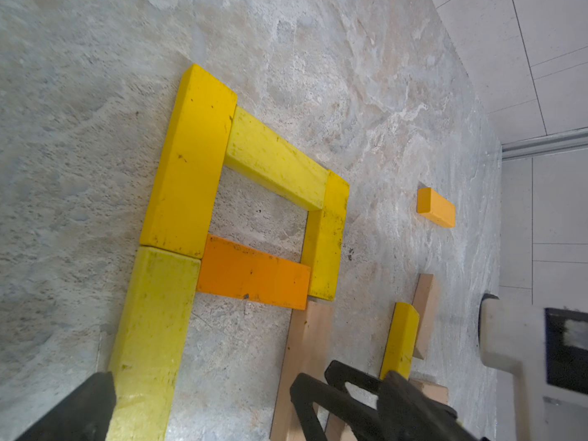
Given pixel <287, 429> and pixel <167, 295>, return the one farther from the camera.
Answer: Pixel <287, 429> is deeper.
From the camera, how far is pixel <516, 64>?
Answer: Looks like 575 millimeters.
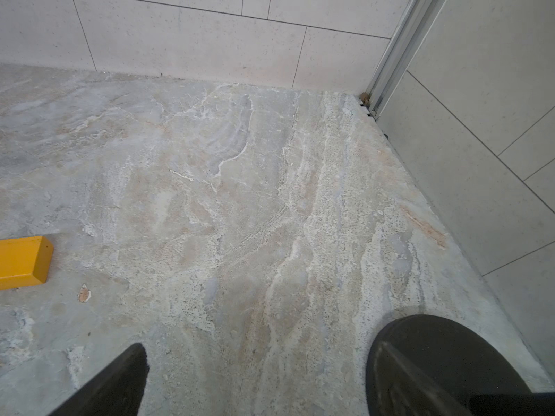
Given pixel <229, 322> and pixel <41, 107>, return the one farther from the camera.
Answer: Pixel <41, 107> is deeper.
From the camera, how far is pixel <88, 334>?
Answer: Looks like 139 millimeters.
